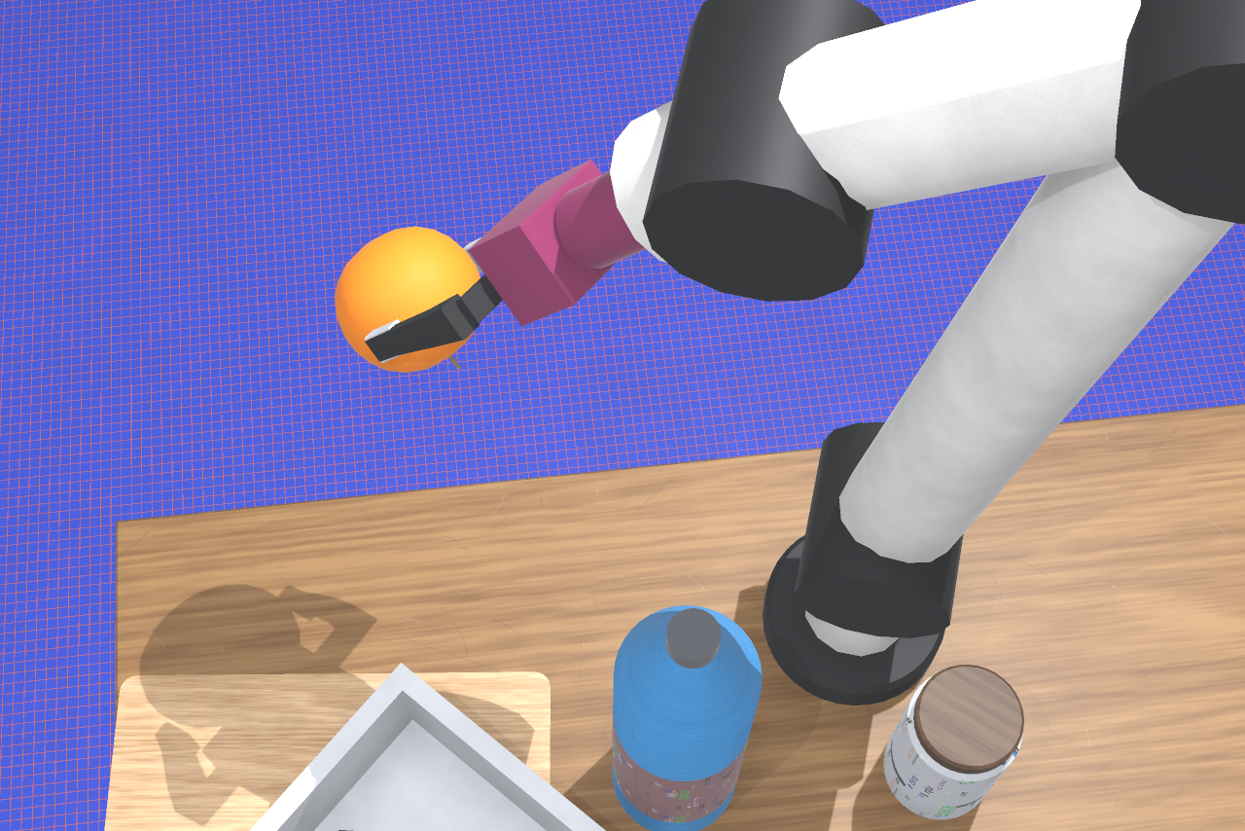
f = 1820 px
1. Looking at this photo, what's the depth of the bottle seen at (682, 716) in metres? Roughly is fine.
1.0
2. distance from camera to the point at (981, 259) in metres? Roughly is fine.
2.2
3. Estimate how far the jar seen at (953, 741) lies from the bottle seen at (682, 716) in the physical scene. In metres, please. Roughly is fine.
0.2
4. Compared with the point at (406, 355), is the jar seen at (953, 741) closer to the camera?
no
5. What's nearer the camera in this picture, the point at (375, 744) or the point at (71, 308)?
point at (375, 744)
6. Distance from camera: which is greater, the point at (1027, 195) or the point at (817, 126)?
point at (1027, 195)
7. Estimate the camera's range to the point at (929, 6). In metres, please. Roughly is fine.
2.4
